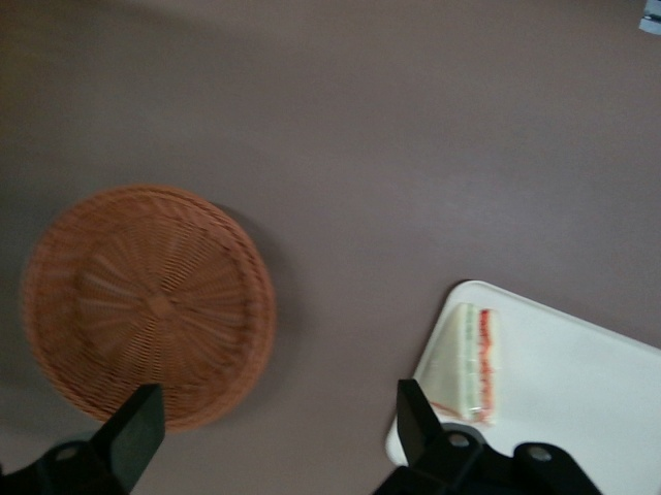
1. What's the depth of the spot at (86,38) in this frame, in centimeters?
Approximately 48.2 centimeters.
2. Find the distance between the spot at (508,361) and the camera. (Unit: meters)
Its depth is about 0.509 meters.
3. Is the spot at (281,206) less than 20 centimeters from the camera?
No.
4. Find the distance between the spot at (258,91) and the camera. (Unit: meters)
The depth is 0.485 meters.
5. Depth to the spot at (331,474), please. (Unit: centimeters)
Looks like 52.9 centimeters.
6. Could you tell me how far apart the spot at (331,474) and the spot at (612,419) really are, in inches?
About 14.7 inches.
